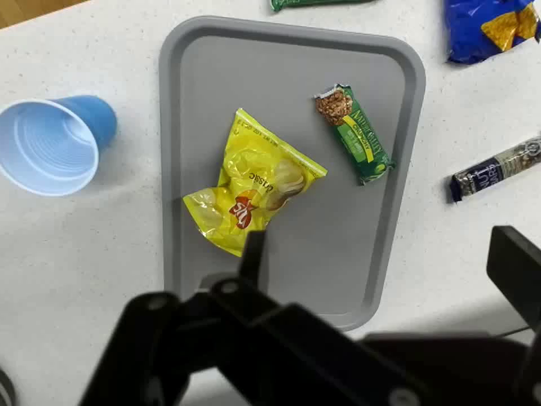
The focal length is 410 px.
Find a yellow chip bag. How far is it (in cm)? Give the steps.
Position in the image: (268, 172)
Opposite edges: (211, 241), (282, 141)
Span in pixels = √((282 − 211)² + (241 − 141)²) = 123 px
Physical span ≈ 14.5 cm
Depth = focal length × physical span ÷ span in pixels = 410 × 14.5 ÷ 123 = 48.3 cm
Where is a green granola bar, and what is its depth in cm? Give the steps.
Position in the image: (336, 103)
Opposite edges: (328, 89), (379, 176)
Span in pixels = √((379 − 328)² + (176 − 89)²) = 101 px
Physical span ≈ 12.5 cm
Depth = focal length × physical span ÷ span in pixels = 410 × 12.5 ÷ 101 = 50.7 cm
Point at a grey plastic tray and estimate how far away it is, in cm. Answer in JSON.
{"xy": [251, 65], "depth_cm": 47.3}
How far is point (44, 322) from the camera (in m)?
0.58
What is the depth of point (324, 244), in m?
0.57
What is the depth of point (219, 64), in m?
0.47
